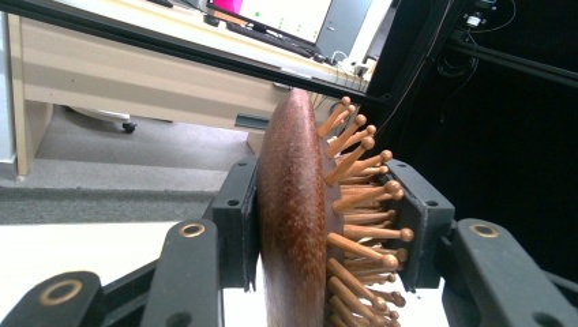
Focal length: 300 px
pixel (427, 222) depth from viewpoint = 7.8 centimeters
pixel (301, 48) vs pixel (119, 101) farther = pixel (301, 48)
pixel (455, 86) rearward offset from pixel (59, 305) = 122.2 centimeters
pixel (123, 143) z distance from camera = 156.5 centimeters
